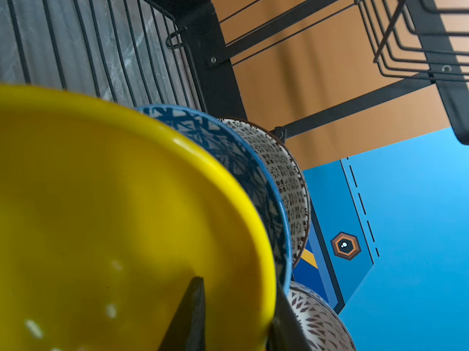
What move in the gripper's own frame would carry the fingertips to the black-patterned white bowl located at (283, 167)? Answer in millimetres. Roughly is fine.

26 right; 9 up; 71 forward

fingertips to the dish rack located at (117, 20), forward component along the gripper's pointing direction only? Answer in millimetres. Roughly is fine. Number only.

194

teleop check: sideways distance from claw to the dish rack located at (117, 20)? Answer in millimetres. Roughly is fine.

116 left

